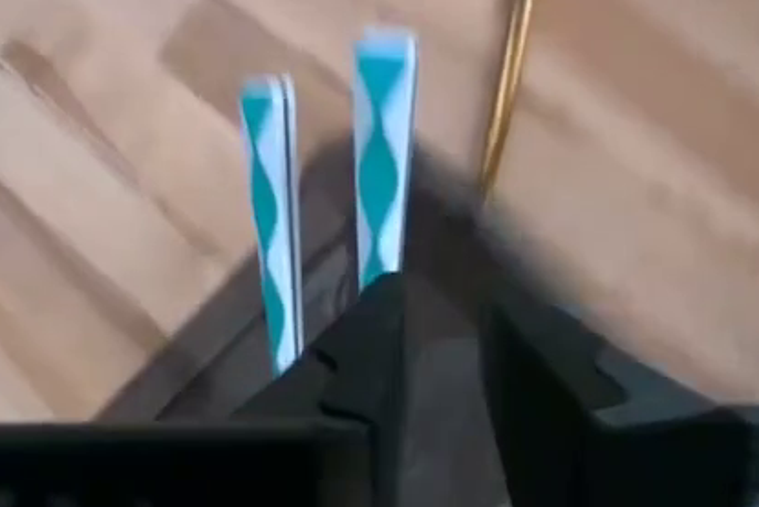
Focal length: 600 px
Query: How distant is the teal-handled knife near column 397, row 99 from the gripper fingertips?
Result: 5.0 centimeters
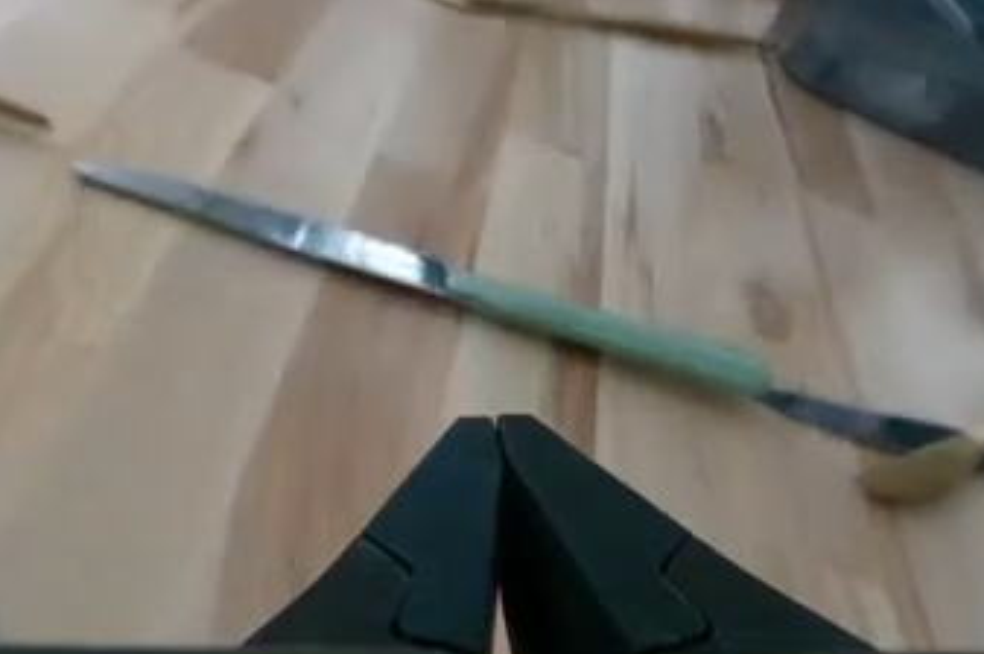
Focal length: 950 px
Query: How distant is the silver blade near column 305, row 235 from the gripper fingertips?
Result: 19.1 centimeters
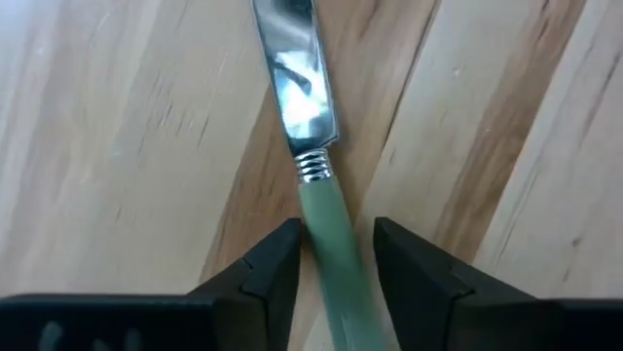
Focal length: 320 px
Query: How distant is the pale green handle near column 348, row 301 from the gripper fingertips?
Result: 2.5 centimeters
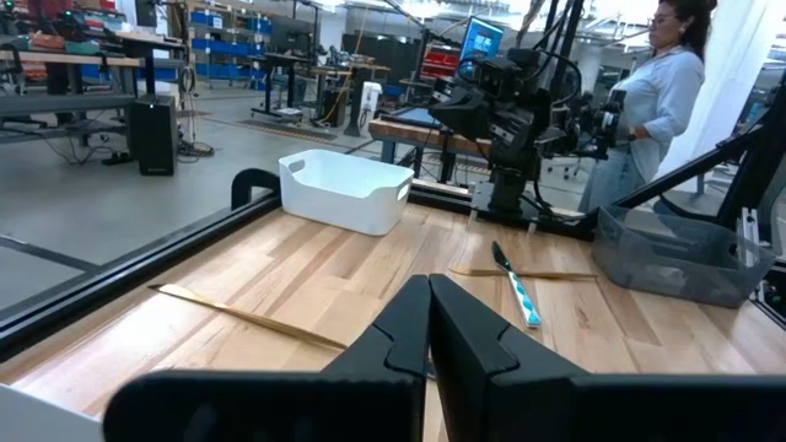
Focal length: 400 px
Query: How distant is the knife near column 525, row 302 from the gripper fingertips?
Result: 40.1 centimeters
